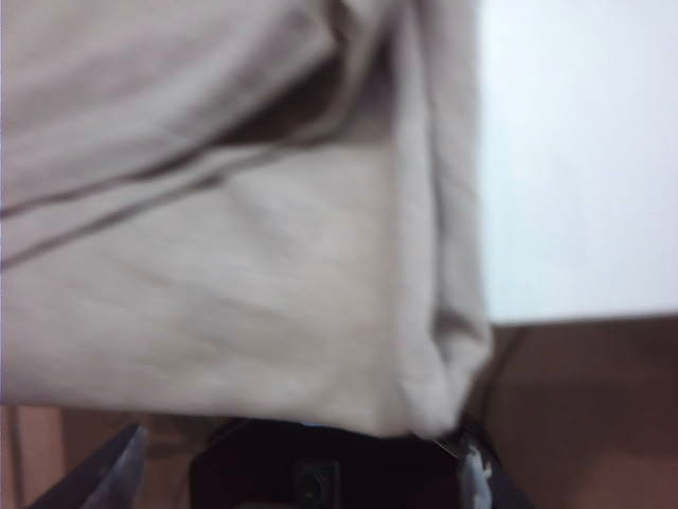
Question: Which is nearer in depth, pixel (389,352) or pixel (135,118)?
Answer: pixel (389,352)

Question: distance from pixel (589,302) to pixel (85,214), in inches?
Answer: 6.5 inches

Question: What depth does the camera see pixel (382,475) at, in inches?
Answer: 30.6 inches

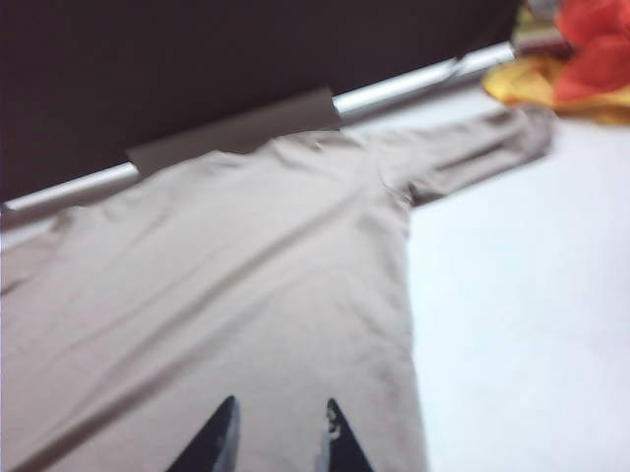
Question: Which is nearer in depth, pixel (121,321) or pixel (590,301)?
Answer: pixel (590,301)

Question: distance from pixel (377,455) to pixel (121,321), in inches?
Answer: 12.2 inches

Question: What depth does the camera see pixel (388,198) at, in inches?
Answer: 19.4 inches

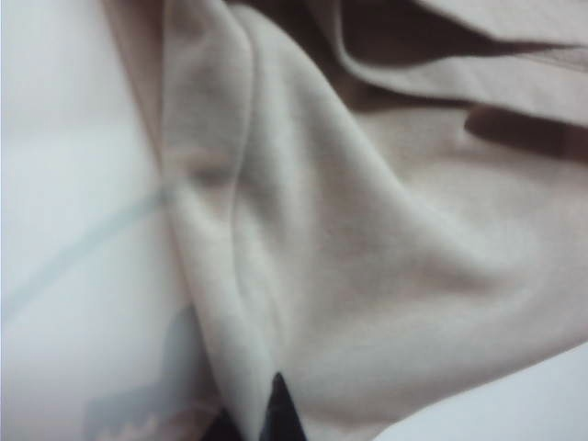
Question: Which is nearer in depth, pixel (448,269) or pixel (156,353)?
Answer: pixel (156,353)

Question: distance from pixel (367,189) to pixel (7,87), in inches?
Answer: 3.7 inches

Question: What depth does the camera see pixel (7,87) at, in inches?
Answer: 3.4 inches

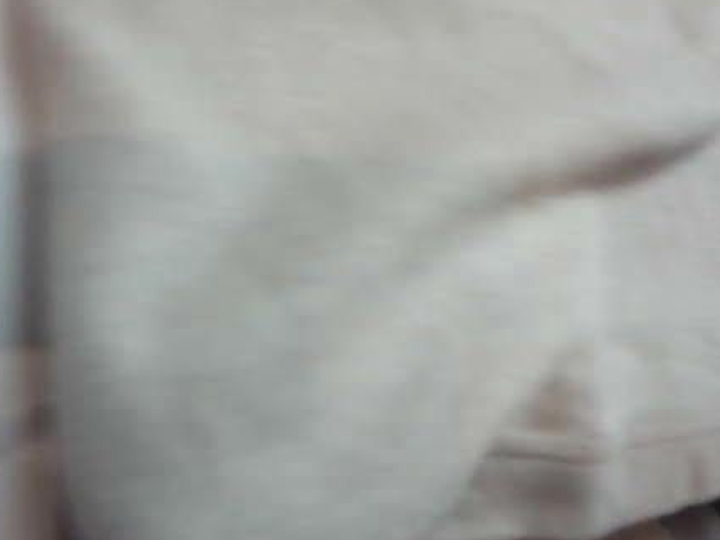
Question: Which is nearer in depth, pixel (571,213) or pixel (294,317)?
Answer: pixel (294,317)

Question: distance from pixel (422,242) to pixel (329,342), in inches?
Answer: 1.1 inches

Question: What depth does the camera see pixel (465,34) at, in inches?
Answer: 6.1 inches

